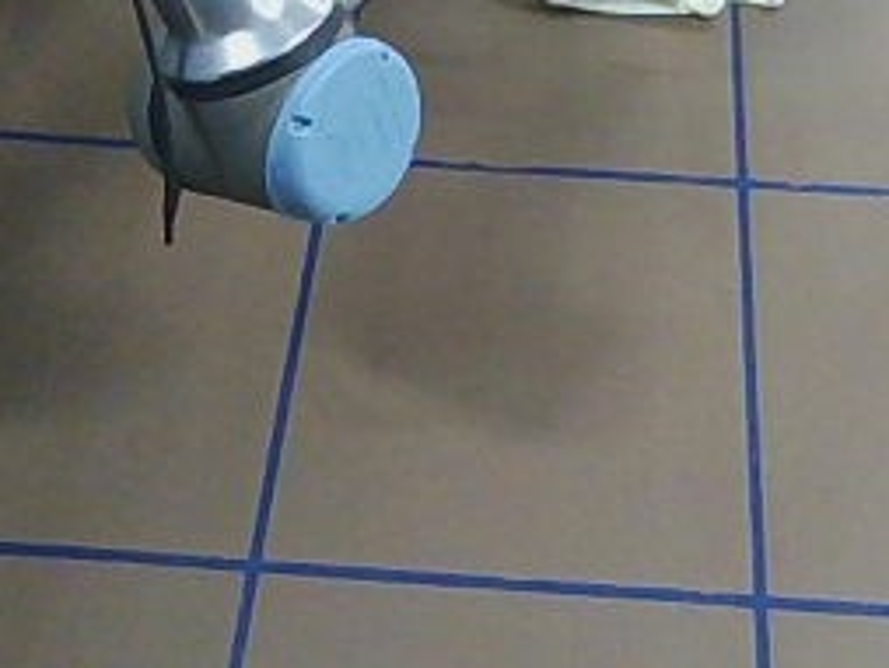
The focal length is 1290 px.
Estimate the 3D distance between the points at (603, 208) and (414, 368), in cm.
24.2
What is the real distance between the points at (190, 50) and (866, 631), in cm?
66.5
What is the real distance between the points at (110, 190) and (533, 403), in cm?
45.6
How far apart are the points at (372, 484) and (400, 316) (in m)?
0.16
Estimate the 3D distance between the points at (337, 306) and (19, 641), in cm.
37.0
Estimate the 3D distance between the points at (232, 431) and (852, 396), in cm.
52.7
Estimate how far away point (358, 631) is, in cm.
99.0
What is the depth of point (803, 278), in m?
1.18
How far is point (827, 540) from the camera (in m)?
1.03
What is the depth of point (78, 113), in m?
1.28
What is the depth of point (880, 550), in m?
1.03
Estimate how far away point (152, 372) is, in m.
1.12
